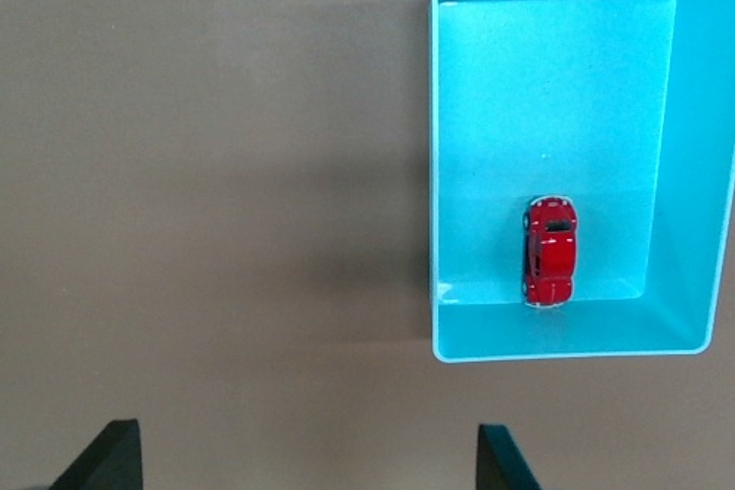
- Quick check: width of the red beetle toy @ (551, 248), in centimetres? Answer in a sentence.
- The real width of the red beetle toy @ (551, 248) is roughly 4.7 cm.
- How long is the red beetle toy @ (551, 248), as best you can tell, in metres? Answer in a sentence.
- The maximum extent of the red beetle toy @ (551, 248) is roughly 0.107 m.
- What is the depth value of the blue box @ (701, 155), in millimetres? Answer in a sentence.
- Measured from the camera, the blue box @ (701, 155) is 484 mm away.
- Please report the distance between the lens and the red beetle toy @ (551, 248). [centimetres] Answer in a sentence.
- The distance between the lens and the red beetle toy @ (551, 248) is 53.4 cm.
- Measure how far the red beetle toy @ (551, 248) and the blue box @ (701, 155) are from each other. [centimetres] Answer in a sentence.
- The 3D distance between the red beetle toy @ (551, 248) and the blue box @ (701, 155) comes to 14.7 cm.
